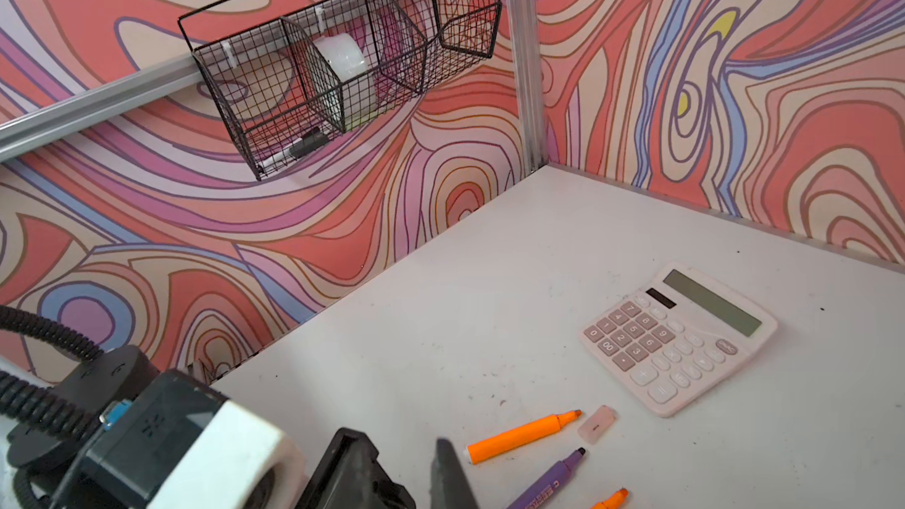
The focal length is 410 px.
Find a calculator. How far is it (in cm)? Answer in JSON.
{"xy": [685, 330], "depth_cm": 43.2}
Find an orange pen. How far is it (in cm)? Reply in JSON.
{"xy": [549, 425], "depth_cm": 40.6}
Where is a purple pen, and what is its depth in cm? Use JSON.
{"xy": [557, 474], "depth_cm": 36.9}
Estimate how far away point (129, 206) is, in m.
0.543
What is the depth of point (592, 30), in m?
0.670
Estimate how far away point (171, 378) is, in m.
0.121
